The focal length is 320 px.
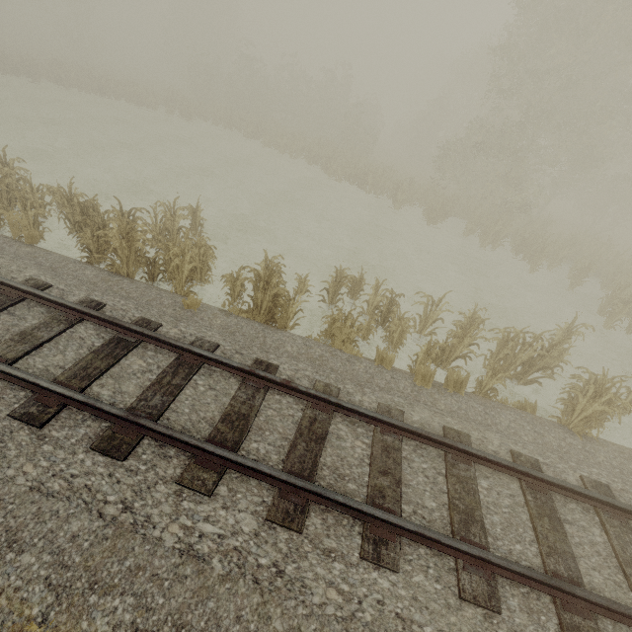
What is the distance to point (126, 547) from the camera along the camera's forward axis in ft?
11.6

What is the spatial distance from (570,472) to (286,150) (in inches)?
1151

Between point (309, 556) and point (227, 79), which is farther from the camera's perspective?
point (227, 79)

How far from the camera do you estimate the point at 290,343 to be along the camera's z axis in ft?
22.5

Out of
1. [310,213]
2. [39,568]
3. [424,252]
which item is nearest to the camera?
[39,568]

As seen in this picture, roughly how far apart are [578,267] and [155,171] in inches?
866

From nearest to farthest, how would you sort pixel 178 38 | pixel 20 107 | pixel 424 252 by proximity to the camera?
pixel 424 252, pixel 20 107, pixel 178 38

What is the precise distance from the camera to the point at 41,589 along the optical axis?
3.15m

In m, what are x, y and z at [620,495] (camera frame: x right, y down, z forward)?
(5.22, 3.07, 5.41)

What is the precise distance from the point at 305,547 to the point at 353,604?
742 millimetres

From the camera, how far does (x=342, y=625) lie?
341 centimetres

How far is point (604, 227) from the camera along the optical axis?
25328 millimetres

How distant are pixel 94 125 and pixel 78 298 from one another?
76.5 ft

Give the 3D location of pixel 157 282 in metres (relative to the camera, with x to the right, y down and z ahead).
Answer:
(-4.26, -0.89, 8.50)

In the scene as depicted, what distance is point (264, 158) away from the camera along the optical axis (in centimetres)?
2580

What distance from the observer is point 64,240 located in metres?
9.88

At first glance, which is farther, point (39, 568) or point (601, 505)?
point (601, 505)

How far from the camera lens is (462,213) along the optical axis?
862 inches

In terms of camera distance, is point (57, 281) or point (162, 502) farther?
point (57, 281)

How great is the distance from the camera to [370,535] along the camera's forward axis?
13.1 ft

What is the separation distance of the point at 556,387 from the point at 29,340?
12.6 metres

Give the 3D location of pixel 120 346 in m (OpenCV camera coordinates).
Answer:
(-3.39, 0.52, 5.50)
